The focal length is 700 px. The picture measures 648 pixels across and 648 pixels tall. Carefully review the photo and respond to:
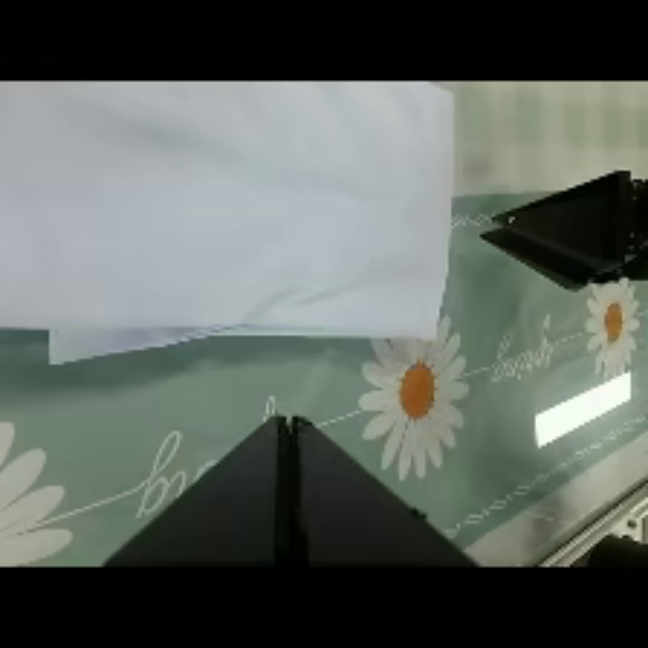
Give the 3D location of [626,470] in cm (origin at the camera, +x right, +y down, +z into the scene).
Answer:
(33.6, 14.0, 72.0)

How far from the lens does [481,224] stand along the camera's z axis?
1.718 feet

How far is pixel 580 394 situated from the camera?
0.641 m

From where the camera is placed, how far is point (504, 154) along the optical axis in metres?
0.543

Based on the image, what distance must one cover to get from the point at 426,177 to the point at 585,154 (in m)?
0.239

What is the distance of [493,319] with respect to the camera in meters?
0.536

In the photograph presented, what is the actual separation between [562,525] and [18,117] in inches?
21.90

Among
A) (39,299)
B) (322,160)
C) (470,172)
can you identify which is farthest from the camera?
(470,172)

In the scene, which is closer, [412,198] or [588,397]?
[412,198]

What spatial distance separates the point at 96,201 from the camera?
314mm

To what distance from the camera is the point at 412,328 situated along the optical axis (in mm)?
469

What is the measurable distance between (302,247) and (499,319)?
0.213m

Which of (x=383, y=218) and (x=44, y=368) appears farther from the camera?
(x=383, y=218)

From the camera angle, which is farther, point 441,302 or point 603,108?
point 603,108

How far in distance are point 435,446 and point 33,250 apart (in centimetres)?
30.8

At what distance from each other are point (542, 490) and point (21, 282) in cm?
47.3

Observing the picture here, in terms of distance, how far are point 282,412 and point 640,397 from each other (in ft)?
1.669

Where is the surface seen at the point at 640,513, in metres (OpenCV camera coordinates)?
(0.352, 0.185, 0.722)

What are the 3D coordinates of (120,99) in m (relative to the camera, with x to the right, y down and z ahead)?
(-0.084, -0.109, 0.322)

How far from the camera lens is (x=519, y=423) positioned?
567mm

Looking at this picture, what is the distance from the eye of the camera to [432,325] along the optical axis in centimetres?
48.4

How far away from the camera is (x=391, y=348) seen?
45.5 cm

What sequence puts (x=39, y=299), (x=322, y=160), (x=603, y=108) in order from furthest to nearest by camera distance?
(x=603, y=108)
(x=322, y=160)
(x=39, y=299)
